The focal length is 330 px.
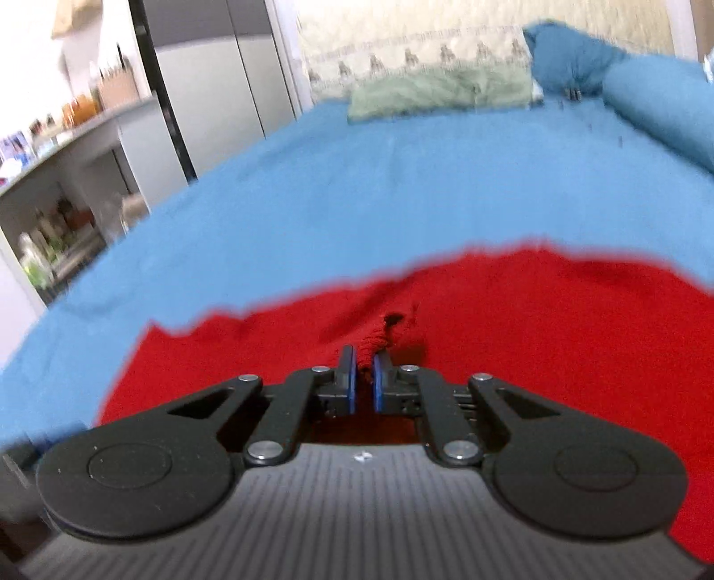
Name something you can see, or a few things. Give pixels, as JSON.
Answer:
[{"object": "blue bedsheet", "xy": [357, 188]}]

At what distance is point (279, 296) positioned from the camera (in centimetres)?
36.0

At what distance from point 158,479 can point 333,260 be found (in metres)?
0.361

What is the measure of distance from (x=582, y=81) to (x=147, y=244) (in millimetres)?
1398

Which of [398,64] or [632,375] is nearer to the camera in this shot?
[632,375]

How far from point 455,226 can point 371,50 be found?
109.3 cm

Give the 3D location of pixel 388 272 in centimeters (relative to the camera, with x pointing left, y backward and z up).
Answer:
(-2.7, -35.6, 2.3)

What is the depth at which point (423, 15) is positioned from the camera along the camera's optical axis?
0.938 meters

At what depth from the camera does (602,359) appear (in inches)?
7.56

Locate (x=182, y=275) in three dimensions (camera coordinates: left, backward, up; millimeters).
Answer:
(271, -448, 28)

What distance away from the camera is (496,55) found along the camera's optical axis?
96.3 centimetres

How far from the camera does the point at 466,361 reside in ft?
0.731

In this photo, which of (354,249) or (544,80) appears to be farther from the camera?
(544,80)

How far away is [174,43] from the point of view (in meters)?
0.776

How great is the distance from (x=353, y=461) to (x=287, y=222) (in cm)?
49.9

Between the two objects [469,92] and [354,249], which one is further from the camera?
[469,92]

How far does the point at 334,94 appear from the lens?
119.2cm

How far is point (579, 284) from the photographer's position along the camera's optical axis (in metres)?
0.254
